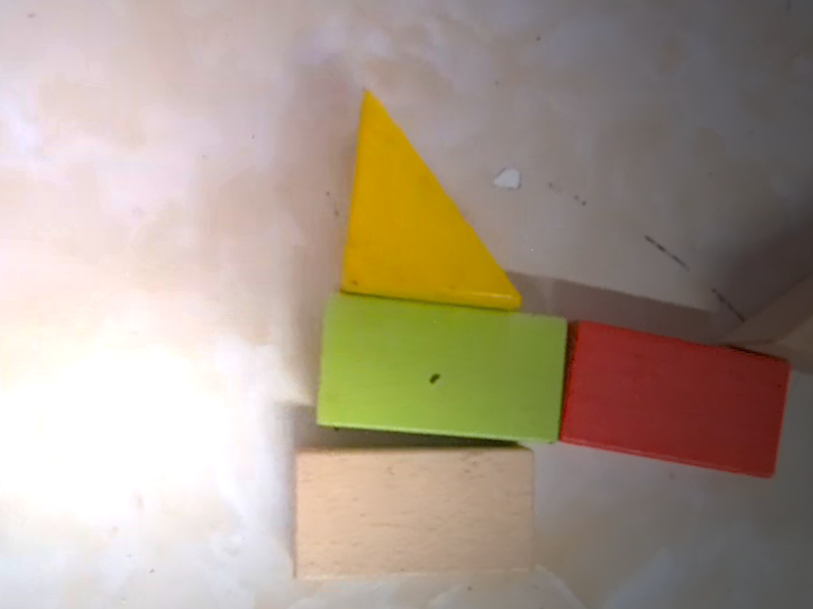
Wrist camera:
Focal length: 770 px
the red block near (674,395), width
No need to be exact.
approximately 29 millimeters
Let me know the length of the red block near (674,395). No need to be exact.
approximately 59 millimeters
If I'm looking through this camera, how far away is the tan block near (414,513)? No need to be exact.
approximately 185 millimeters
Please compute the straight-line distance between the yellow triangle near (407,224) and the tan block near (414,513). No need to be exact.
approximately 64 millimeters
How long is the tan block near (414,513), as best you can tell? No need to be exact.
approximately 59 millimeters
